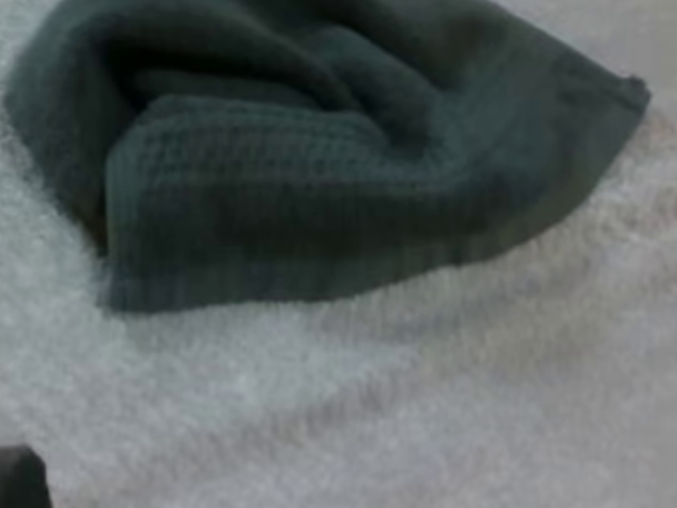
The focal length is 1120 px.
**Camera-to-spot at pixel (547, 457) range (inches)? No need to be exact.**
17 in.

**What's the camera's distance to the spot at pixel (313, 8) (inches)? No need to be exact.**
19 in.

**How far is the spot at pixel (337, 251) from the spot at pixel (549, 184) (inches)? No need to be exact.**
4 in.

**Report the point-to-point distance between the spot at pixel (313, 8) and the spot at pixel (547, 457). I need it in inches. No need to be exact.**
8 in.

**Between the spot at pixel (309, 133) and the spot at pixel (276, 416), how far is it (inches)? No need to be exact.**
4 in.

